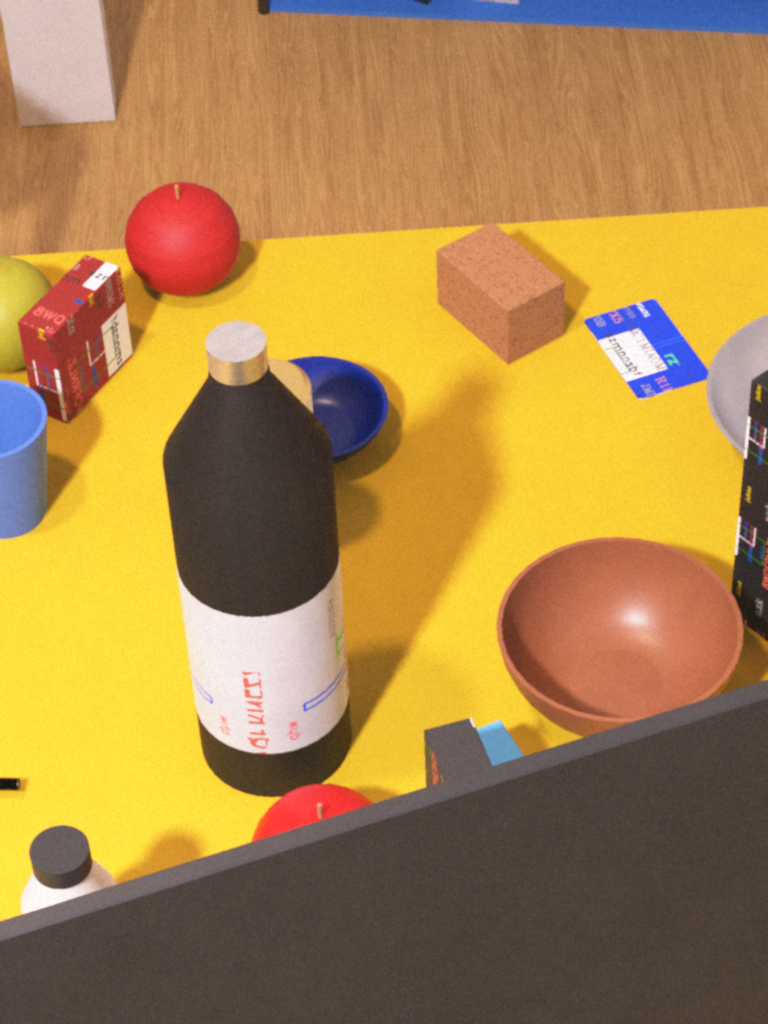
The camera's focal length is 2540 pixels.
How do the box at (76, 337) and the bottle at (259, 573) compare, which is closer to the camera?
The bottle.
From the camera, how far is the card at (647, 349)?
Roughly 170 cm.
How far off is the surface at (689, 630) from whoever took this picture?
Roughly 150 cm.
